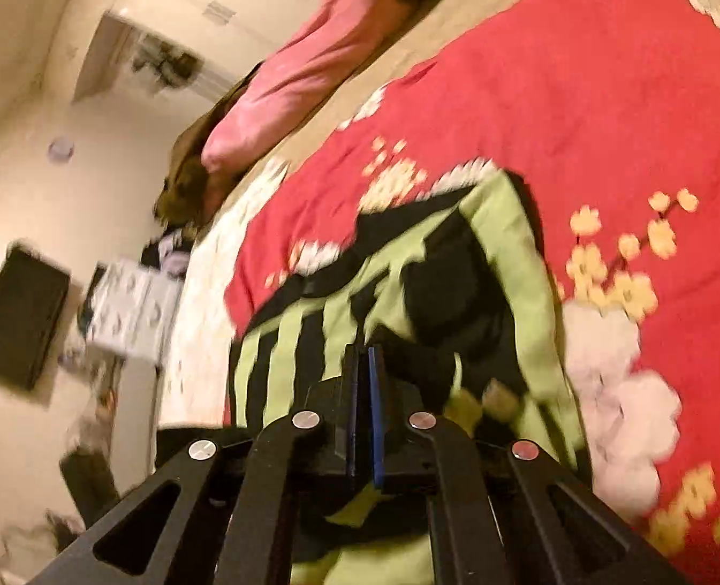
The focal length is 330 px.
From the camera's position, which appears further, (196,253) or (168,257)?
(168,257)

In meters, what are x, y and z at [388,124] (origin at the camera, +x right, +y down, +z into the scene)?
(0.038, -0.221, 0.394)

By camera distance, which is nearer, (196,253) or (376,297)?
(376,297)

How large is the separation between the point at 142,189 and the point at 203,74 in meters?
1.35

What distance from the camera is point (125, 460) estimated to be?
1152mm

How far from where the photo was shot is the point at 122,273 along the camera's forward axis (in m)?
1.54

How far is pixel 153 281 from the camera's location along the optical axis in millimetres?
1660

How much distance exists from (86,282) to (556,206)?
2343 mm

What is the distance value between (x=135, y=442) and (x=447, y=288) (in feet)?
5.55

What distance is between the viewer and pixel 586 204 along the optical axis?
17.9 centimetres

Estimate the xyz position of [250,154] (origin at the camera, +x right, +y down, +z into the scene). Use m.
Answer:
(-0.328, -0.407, 0.885)

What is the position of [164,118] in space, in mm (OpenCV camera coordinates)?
(-2085, -1827, 2693)

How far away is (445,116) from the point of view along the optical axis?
0.32 meters

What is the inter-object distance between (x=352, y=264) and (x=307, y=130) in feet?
1.66

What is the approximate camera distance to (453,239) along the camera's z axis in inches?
9.53

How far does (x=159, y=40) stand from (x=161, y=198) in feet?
8.32

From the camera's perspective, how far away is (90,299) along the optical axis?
1393 millimetres

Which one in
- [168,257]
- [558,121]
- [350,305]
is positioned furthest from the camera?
[168,257]

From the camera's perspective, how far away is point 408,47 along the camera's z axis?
48.9 centimetres

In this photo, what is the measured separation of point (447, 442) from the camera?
67 mm

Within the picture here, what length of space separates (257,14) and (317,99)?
1.98 metres

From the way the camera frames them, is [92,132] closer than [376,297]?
No

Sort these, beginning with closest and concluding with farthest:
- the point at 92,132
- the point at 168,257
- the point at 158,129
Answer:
the point at 168,257
the point at 92,132
the point at 158,129
